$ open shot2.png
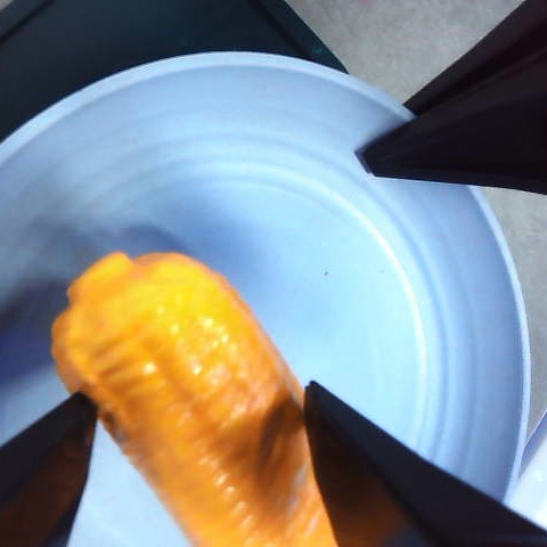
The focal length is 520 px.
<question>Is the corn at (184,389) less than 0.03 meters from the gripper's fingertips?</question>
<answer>yep</answer>
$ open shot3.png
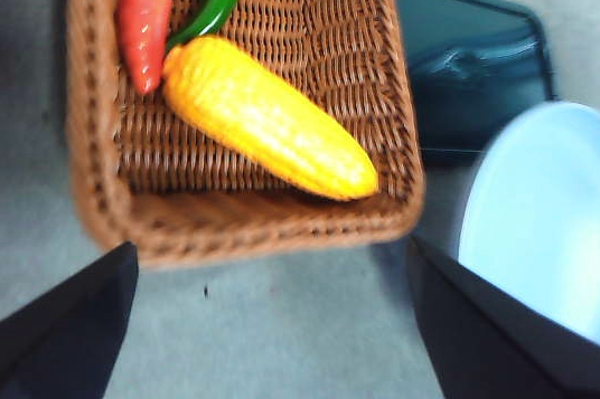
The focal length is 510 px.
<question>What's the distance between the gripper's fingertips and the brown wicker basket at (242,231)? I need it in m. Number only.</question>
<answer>0.111</answer>
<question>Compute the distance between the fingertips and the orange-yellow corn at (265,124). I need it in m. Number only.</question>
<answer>0.143</answer>
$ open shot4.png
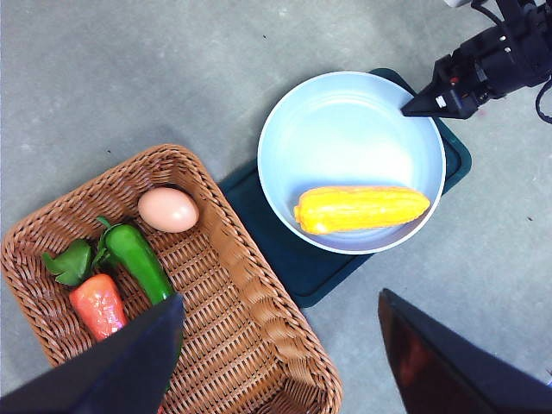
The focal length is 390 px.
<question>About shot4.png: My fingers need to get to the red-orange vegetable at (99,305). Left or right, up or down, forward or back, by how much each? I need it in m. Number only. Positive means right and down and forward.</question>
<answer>-0.167, 0.138, 0.199</answer>
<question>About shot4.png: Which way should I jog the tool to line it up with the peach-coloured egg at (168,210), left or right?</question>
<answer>left</answer>
